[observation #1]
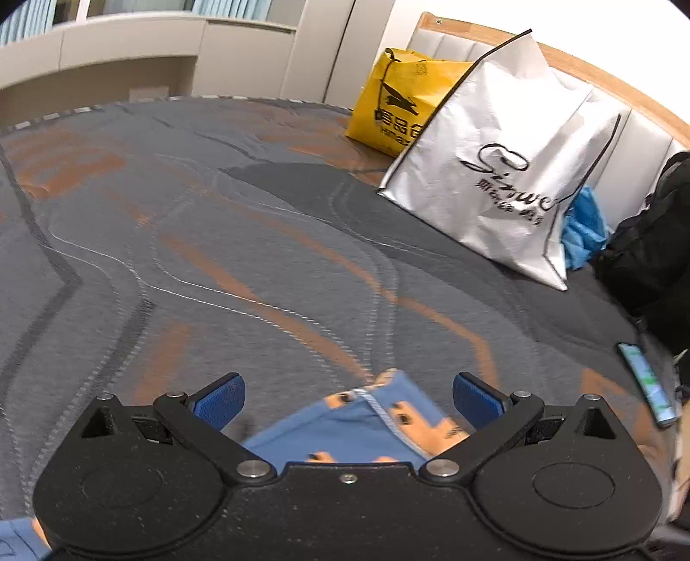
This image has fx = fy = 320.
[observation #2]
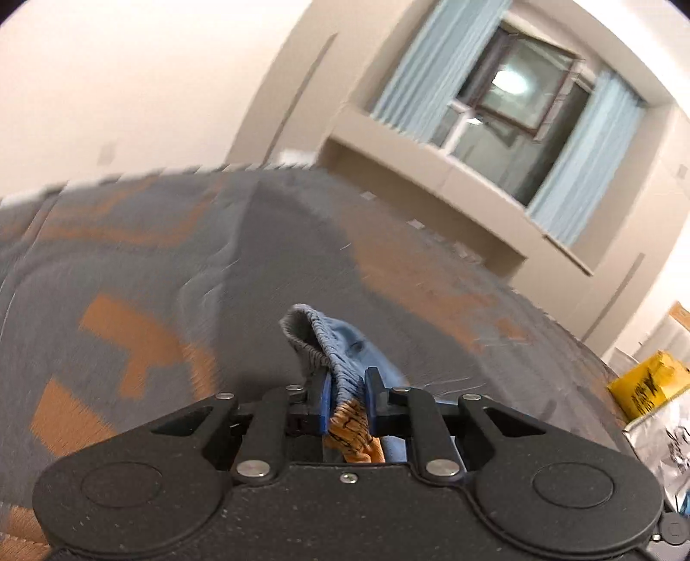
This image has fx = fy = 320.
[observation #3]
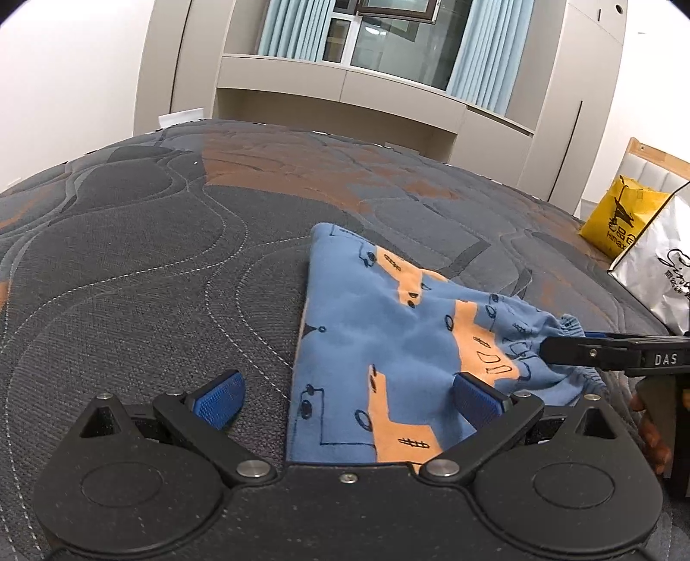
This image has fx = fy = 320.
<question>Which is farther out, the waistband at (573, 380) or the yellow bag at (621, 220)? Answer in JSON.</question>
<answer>{"value": "yellow bag"}</answer>
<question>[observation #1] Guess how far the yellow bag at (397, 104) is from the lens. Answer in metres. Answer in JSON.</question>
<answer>{"value_m": 0.523}</answer>
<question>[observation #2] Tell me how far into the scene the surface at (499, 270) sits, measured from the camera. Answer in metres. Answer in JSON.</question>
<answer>{"value_m": 1.945}</answer>
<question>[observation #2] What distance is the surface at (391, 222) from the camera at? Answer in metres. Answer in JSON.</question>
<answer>{"value_m": 1.005}</answer>
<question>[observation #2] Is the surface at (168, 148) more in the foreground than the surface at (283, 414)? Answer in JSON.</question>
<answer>{"value": false}</answer>
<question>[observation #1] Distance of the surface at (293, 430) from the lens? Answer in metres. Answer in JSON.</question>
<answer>{"value_m": 0.168}</answer>
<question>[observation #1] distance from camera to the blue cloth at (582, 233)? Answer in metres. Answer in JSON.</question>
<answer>{"value_m": 0.615}</answer>
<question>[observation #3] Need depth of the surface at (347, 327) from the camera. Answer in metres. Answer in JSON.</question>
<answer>{"value_m": 0.157}</answer>
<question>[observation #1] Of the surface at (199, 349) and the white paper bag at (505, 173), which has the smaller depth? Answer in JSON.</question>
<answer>{"value": "surface at (199, 349)"}</answer>
